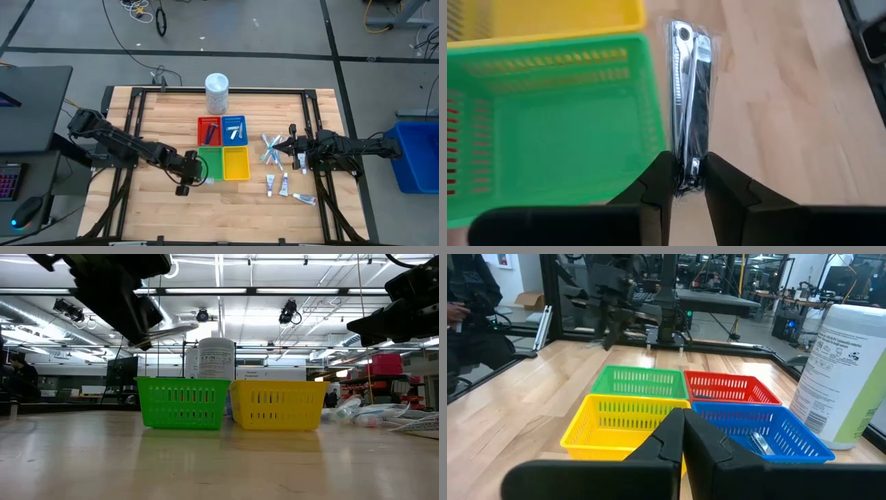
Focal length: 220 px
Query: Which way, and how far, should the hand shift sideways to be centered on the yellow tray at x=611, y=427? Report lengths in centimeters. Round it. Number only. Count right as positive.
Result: -9
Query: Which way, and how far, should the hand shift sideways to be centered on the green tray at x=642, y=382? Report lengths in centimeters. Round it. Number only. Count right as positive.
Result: -5
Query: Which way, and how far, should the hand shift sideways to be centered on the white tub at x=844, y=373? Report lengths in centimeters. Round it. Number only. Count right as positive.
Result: 24
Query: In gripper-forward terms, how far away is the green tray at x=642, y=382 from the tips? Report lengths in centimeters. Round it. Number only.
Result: 32
